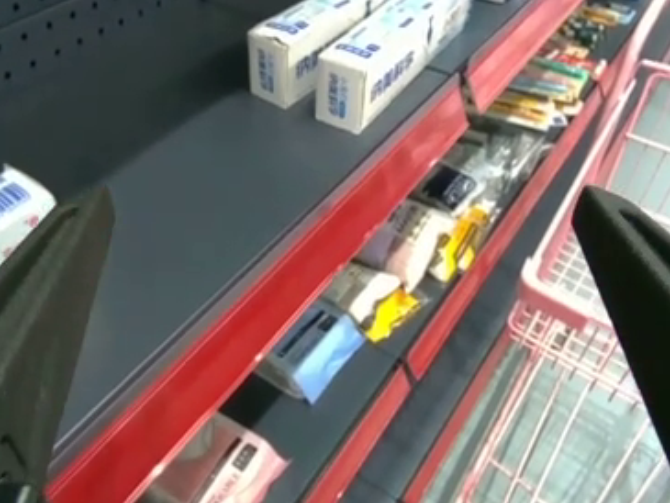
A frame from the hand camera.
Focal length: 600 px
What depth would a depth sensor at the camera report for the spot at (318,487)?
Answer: 27.3 in
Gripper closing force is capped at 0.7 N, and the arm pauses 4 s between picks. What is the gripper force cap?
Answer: 0.7 N
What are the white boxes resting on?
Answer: A dark grey shelf
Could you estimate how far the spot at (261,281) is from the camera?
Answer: 13.3 in
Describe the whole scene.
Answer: Dark grey shelves with red front edges run diagonally across the view, with white boxes with blue print on the upper one and assorted packets on the one below. A pink wire cart stands on the right, and dark gripper fingers reach in from both sides. Much of the upper shelf is empty.
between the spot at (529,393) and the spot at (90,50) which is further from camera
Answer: the spot at (529,393)
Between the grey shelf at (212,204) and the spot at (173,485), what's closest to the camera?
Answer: the grey shelf at (212,204)
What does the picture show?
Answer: A gripper's two dark fingers frame store shelves with red edges, holding white boxes and colourful packets, beside a pink wire shopping cart.
